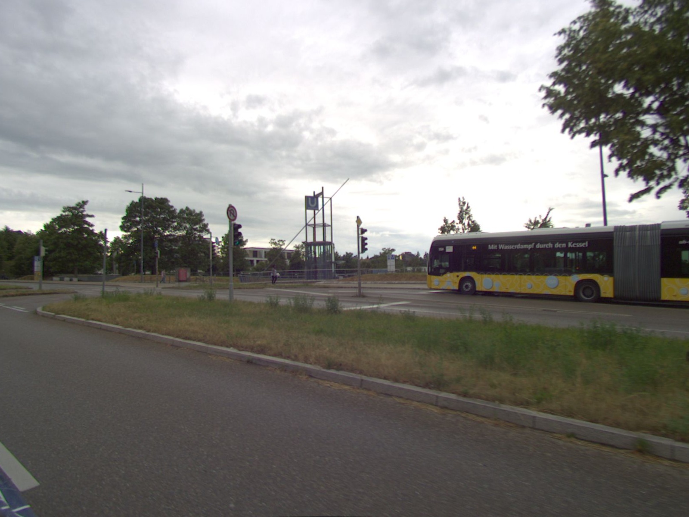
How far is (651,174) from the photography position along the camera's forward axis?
569 centimetres

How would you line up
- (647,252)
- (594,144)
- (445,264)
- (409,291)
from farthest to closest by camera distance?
(409,291), (445,264), (647,252), (594,144)

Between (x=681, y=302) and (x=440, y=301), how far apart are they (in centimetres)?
922

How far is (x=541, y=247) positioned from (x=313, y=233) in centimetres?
3730

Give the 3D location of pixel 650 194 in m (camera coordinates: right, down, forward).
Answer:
(4.14, -0.84, 6.01)

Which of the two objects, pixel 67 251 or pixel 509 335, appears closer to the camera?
pixel 509 335

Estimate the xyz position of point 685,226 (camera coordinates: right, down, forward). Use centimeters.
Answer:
(1311, -120, 1712)

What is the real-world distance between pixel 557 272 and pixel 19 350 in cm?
2026

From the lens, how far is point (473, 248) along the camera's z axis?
23.5 metres

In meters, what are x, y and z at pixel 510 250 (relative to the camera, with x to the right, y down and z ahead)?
(8.34, -0.37, 21.99)

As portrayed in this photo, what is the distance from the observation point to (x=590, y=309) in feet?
58.4

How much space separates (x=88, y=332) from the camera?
10.2 metres

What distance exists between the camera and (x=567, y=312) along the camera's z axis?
1661cm

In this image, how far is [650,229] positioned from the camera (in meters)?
18.0

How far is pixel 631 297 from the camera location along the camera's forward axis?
18.3 m

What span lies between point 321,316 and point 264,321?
1.86 meters

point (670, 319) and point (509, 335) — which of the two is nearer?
point (509, 335)

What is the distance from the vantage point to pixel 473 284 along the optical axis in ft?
77.1

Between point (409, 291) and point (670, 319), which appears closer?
point (670, 319)

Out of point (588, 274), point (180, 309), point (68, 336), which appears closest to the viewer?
point (68, 336)

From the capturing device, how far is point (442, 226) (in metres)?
40.3

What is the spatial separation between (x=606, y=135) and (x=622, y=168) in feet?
2.67

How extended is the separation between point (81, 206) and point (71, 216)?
7.42 feet
